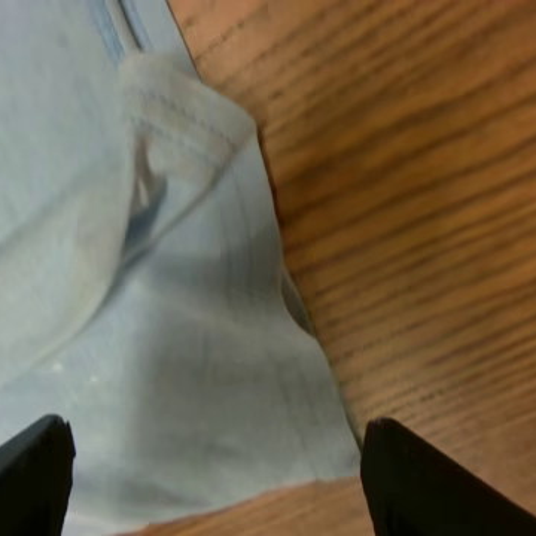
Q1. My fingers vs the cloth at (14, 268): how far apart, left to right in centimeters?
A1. 6.7 centimetres to the left

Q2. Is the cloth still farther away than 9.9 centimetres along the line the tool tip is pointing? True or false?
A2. False

